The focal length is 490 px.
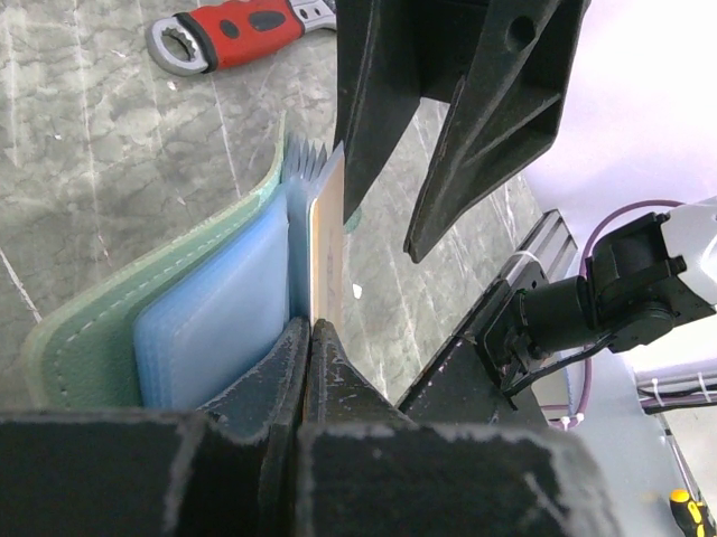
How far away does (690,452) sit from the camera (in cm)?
85.9

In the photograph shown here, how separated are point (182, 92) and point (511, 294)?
0.341 metres

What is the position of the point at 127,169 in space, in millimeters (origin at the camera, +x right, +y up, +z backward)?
(-107, 46, -218)

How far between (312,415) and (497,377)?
1.143ft

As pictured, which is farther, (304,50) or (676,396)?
(676,396)

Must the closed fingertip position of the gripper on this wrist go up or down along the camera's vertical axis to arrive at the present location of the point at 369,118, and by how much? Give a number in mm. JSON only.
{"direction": "up", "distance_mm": 75}

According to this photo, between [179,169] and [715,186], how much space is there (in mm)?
635

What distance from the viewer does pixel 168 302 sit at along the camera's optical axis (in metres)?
0.090

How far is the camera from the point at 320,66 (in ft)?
1.216

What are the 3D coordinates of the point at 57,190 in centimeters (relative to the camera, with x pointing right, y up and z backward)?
(-12.3, 3.2, -19.1)

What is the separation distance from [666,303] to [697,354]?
1.335 ft

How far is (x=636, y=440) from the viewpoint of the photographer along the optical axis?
2.058 feet

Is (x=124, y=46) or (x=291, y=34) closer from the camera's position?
(x=124, y=46)

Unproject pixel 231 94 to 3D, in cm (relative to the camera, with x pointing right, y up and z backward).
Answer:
(-7.6, 10.4, -28.6)

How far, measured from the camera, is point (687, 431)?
0.843 metres

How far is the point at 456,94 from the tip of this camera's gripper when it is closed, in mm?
88

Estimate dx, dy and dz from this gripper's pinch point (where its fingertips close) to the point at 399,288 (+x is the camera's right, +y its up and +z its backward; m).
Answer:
(0.042, 0.004, -0.200)

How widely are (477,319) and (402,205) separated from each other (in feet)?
0.388

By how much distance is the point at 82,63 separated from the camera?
0.219 meters

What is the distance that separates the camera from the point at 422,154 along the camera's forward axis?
44.8cm

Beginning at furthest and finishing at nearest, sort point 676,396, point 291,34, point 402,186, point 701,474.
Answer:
point 701,474, point 676,396, point 402,186, point 291,34

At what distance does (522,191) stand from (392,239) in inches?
12.91

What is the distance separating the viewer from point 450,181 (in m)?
0.165

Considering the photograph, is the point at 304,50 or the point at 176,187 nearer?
the point at 176,187

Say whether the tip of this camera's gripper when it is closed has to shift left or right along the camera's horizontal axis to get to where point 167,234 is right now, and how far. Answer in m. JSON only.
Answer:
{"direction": "left", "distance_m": 0.077}

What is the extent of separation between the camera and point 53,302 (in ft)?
0.579

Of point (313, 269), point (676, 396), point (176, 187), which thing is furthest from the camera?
point (676, 396)
